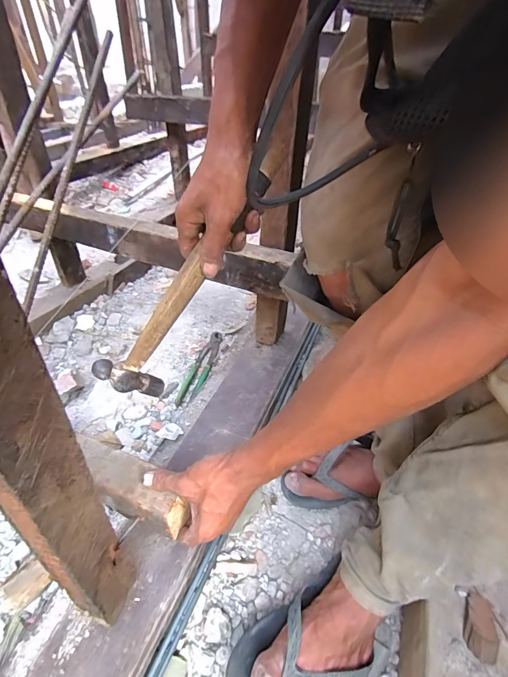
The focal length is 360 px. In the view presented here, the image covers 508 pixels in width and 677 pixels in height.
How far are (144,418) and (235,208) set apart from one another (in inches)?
17.73

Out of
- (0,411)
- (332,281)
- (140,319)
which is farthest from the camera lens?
(140,319)

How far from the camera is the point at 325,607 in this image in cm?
42.6

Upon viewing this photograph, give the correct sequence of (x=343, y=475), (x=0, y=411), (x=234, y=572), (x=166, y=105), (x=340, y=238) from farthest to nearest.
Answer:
(x=166, y=105) → (x=343, y=475) → (x=234, y=572) → (x=340, y=238) → (x=0, y=411)

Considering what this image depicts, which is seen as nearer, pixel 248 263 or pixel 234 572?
pixel 234 572

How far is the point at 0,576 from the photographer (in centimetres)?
44.6

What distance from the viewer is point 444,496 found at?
31.9 cm

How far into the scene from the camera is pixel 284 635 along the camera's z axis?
0.41 meters

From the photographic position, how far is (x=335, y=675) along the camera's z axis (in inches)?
15.67

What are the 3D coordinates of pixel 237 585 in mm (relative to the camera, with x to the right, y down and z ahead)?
(-24, 353, 498)

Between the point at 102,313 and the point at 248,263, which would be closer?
the point at 248,263

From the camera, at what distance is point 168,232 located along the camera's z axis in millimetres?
719

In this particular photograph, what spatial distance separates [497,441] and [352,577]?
0.911ft

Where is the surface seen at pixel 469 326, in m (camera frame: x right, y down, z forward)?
(0.126, -0.006, 0.219)

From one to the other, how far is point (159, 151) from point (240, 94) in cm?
238.7

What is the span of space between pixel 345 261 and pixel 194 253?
17.5 centimetres

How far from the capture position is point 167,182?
2135mm

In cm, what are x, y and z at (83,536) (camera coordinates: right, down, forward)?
(-15.2, 17.7, 30.7)

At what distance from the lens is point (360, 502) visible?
59.8 centimetres

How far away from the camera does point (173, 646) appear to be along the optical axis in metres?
0.42

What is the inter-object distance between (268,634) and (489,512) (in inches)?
12.64

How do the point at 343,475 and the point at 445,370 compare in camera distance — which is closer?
the point at 445,370

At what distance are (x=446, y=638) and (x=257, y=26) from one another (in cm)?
62.7
